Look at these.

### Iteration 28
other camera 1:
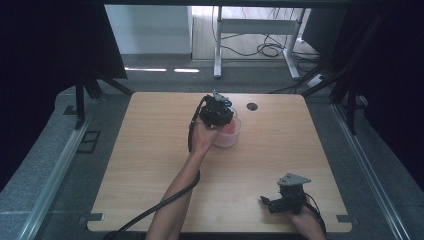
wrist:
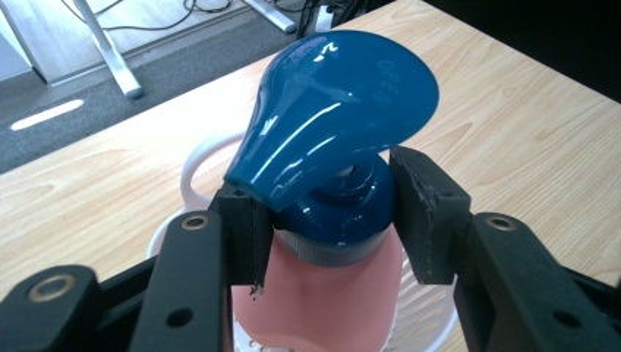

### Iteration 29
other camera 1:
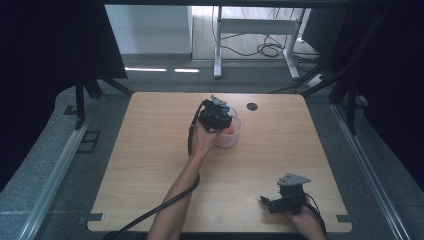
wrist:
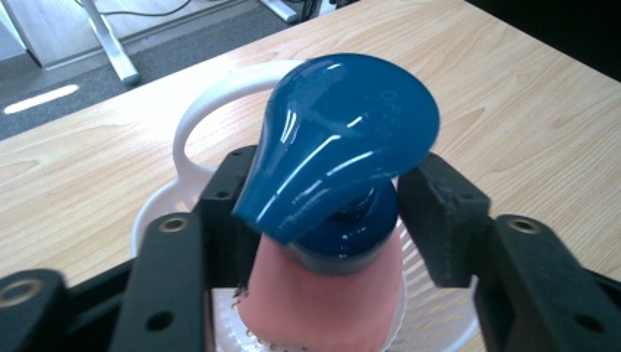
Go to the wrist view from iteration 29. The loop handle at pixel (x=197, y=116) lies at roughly 11 centimeters from the camera.
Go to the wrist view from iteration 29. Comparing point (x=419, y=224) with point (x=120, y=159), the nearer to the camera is point (x=419, y=224).
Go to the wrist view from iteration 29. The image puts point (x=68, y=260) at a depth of 21 centimeters.
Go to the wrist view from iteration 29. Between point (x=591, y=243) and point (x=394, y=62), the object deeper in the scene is point (x=394, y=62).
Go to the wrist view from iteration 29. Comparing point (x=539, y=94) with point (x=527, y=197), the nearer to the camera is point (x=527, y=197).
